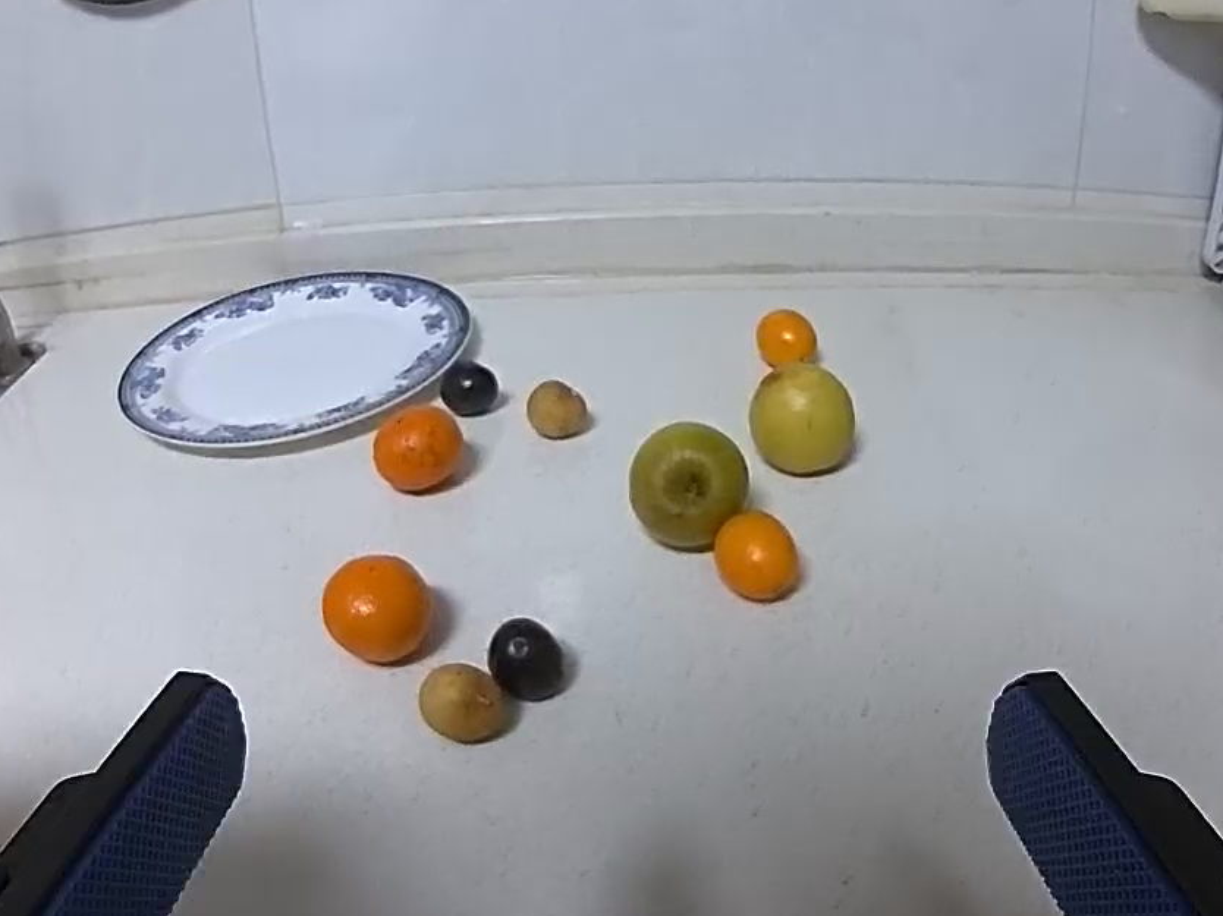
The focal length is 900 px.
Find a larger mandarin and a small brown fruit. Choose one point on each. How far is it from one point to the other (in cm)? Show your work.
Larger mandarin: pixel (377, 608), depth ~ 30.3 cm
Small brown fruit: pixel (559, 408), depth ~ 44.0 cm
Gap across the image ~ 8.9 cm
Depth gap = 44.0 - 30.3 = 13.7 cm
Distance = sqrt(gap across the image**2 + depth gap**2) = sqrt(8.9**2 + 13.7**2) = 16.3 cm
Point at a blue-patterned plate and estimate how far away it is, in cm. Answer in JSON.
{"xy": [296, 361], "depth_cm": 53.0}
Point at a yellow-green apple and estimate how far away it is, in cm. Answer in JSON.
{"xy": [801, 418], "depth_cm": 39.3}
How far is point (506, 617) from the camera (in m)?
0.34
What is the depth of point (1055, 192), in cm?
61.3
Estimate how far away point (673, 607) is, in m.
0.34
